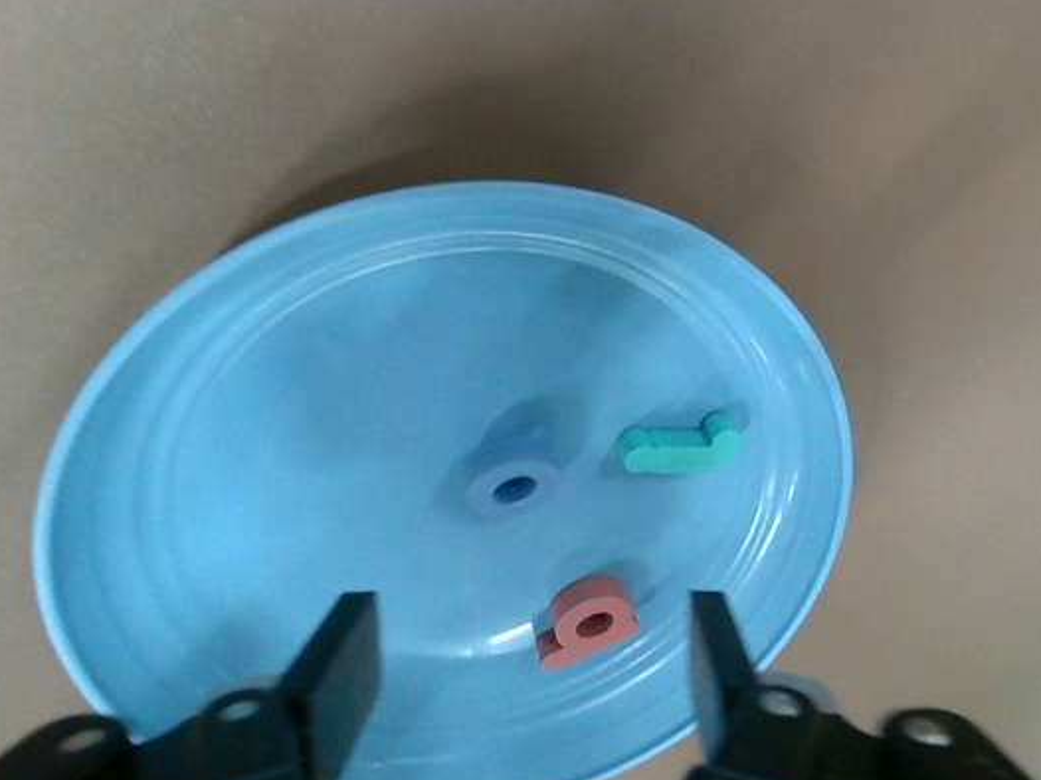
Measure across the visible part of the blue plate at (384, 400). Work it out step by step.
Physical span ≈ 18.9 cm
Edges: (42, 491), (848, 491)
Span in the image = 848 − 42 = 806 px
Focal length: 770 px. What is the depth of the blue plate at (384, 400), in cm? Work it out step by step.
Distance from the camera = focal length × physical span / span in the image = 770 × 18.9 / 806 = 18.1 cm
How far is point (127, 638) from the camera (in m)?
0.184
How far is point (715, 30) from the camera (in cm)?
17.2
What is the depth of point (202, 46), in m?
0.150
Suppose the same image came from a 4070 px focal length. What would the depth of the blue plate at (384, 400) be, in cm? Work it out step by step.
Distance from the camera = focal length × physical span / span in the image = 4070 × 18.9 / 806 = 95.4 cm
